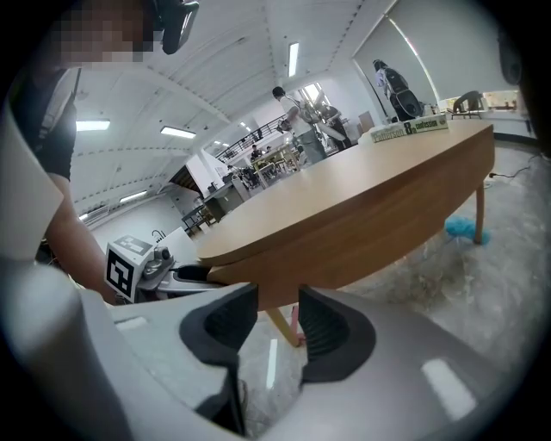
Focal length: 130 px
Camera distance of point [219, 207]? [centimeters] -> about 270.3 centimeters
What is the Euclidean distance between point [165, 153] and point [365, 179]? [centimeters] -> about 492.3 centimeters
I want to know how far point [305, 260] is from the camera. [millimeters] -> about 138 millimeters
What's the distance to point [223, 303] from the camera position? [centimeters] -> about 6.2 centimeters
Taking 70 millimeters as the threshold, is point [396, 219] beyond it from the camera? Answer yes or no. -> yes
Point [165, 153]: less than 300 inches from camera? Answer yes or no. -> yes
